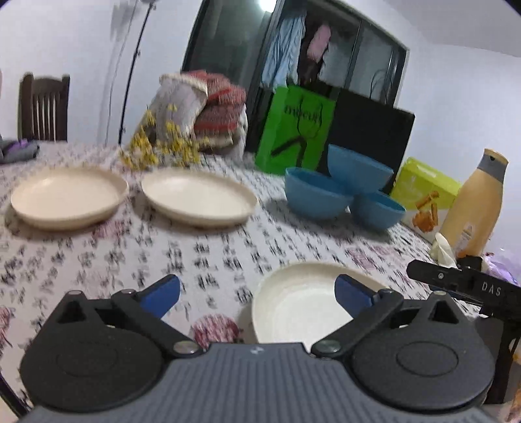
Is the green bag's width under 3.6 inches? Answer yes or no.
No

What's the distance between the yellow-green box near x=427, y=193 and the green bag near x=299, y=119 (inches)?
About 17.8 inches

farther from camera: the green bag or the yellow bottle?
The green bag

Estimate depth: the yellow-green box. (Unit: inches)
About 23.6 inches

